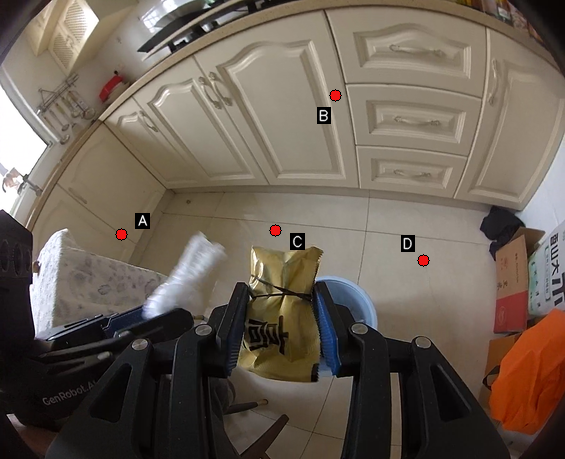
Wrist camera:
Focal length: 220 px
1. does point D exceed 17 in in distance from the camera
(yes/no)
Yes.
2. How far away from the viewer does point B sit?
18.7 in.
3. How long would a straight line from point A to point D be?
56.6 in.
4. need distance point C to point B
22.6 in.
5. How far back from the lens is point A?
39.4 in.
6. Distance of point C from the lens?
35.7 in.
